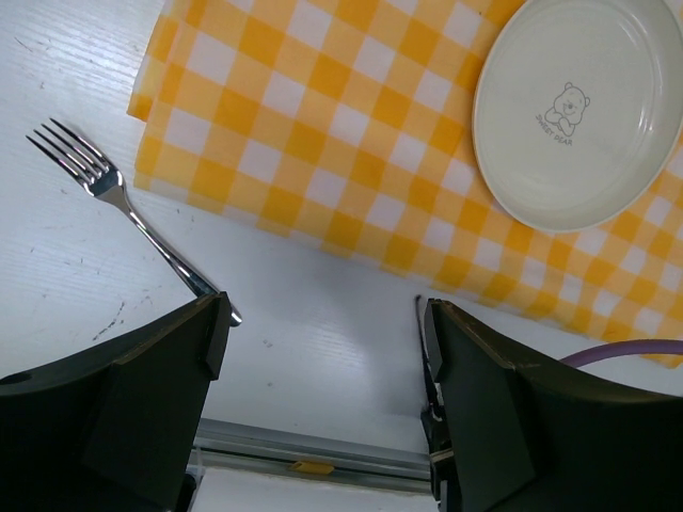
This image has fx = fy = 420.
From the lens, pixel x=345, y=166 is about 31.8 cm away.
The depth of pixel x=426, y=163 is 33.6 cm.
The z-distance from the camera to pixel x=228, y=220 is 32.1 cm.
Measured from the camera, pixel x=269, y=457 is 39.5 cm away.
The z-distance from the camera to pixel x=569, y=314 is 40.4 cm.
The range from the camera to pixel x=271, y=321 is 35.4 cm.
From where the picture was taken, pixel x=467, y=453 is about 10.7 cm away.
